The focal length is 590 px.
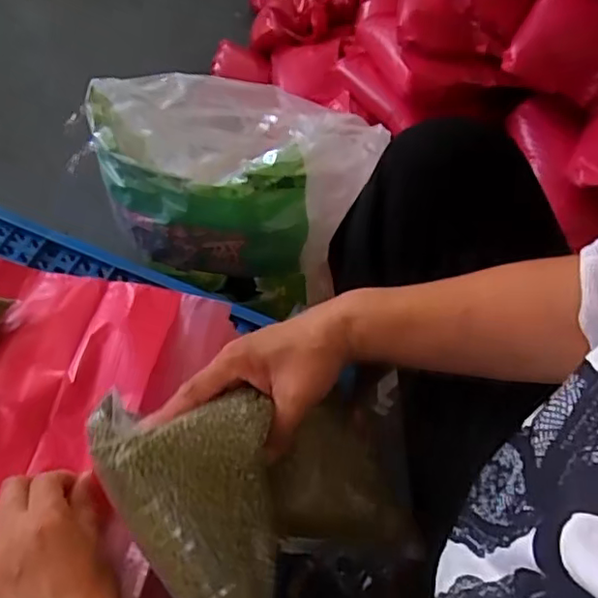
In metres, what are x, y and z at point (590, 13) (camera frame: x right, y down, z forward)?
(0.366, -0.362, 0.750)

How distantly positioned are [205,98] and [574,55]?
47.8 cm

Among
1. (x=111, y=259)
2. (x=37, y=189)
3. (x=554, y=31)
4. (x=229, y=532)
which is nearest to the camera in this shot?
(x=229, y=532)

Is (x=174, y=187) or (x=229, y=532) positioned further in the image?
(x=174, y=187)

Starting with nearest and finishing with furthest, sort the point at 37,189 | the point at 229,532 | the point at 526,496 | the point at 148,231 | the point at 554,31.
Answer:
the point at 526,496
the point at 229,532
the point at 148,231
the point at 554,31
the point at 37,189

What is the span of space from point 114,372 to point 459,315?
264 mm

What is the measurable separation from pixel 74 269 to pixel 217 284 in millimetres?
190

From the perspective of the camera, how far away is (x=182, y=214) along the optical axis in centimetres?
59.3

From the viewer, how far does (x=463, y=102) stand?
0.847 metres

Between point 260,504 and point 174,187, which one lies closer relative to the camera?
point 260,504

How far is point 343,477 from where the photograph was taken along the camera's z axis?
0.441 metres

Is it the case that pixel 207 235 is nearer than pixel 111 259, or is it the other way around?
pixel 111 259

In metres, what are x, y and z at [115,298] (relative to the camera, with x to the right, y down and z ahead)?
(-0.157, -0.001, 0.497)

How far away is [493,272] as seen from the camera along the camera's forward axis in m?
0.426

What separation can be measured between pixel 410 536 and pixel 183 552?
175 millimetres

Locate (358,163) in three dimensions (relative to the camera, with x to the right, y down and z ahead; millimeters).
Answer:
(62, -145, 622)

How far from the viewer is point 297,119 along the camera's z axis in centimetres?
76.0

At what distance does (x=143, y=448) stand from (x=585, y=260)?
0.302 meters

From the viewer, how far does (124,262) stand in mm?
569

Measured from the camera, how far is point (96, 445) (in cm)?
36.7

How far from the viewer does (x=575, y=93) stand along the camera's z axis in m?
0.790

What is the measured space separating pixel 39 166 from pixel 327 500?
0.990 metres

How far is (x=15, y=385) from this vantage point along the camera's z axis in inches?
18.48
